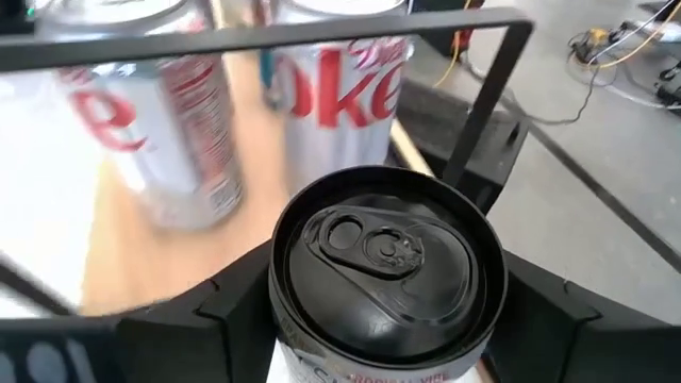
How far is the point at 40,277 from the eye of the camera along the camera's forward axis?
240 millimetres

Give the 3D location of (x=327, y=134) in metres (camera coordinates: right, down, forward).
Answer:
(-0.008, -0.032, 0.188)

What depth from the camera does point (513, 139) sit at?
737 mm

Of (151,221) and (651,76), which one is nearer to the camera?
(151,221)

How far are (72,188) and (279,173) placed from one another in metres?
0.19

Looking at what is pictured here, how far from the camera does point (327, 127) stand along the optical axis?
183mm

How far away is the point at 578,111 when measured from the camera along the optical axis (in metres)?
1.78

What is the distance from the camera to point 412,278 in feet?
0.25

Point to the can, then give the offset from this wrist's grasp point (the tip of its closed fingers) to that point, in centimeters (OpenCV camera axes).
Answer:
(387, 264), offset (-0.1, -0.3, -3.2)

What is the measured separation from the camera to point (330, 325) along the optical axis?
0.07 metres

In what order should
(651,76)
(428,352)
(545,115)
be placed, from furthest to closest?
(651,76)
(545,115)
(428,352)

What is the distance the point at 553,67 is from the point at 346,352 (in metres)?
2.48

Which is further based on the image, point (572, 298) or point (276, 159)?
point (276, 159)

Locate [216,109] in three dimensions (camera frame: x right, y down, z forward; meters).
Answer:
(-0.061, -0.041, 0.166)

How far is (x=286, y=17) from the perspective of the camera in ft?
0.49

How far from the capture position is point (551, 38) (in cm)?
221.7

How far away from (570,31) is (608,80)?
531mm
